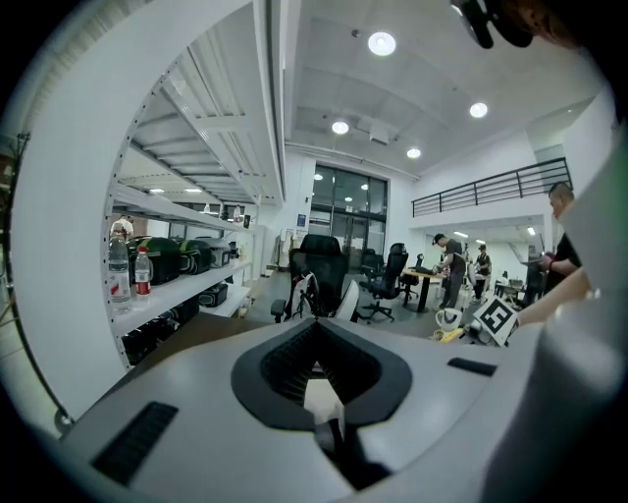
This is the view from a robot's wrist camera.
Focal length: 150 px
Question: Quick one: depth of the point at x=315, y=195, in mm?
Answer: 5858 millimeters.

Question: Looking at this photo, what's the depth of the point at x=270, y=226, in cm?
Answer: 534.4 centimeters.

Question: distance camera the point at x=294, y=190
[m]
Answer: 5.414 meters.

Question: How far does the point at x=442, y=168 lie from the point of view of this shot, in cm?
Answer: 451.0 centimeters.

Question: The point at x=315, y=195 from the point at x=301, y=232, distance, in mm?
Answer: 1669 millimeters.

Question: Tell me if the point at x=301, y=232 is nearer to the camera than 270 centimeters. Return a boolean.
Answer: False

